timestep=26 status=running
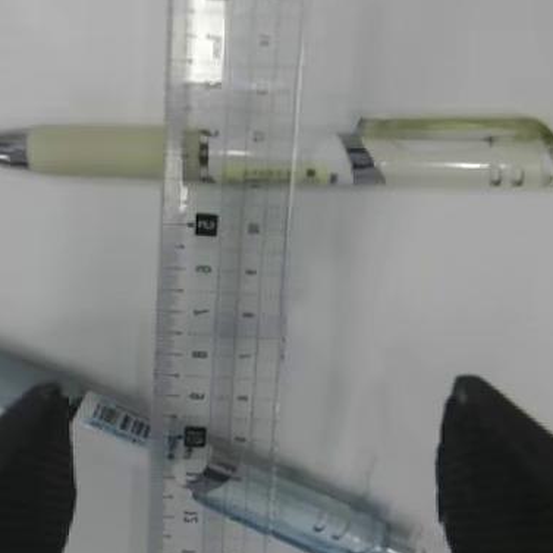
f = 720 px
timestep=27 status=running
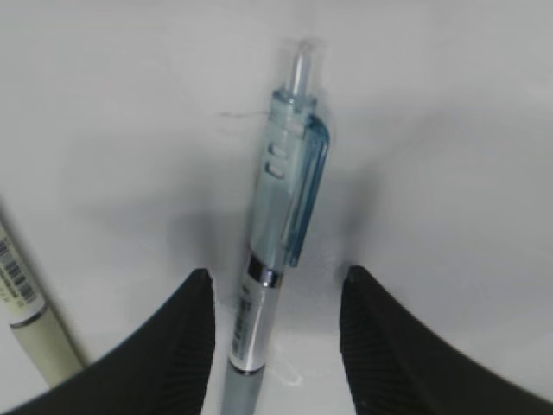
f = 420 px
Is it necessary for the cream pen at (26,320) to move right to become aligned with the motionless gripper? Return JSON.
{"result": true}
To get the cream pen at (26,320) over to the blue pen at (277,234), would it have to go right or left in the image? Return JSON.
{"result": "right"}
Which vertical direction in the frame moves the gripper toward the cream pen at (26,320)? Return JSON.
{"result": "down"}
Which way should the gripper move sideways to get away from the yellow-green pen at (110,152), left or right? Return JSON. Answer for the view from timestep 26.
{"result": "right"}
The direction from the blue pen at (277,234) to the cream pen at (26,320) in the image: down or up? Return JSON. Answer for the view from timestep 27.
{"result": "down"}
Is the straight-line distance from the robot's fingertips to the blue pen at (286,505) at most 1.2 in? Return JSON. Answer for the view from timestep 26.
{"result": false}
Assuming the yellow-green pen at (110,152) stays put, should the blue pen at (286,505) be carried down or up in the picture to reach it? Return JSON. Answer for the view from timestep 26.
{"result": "up"}
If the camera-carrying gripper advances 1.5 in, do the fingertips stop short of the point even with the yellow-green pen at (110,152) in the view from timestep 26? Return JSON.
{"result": true}
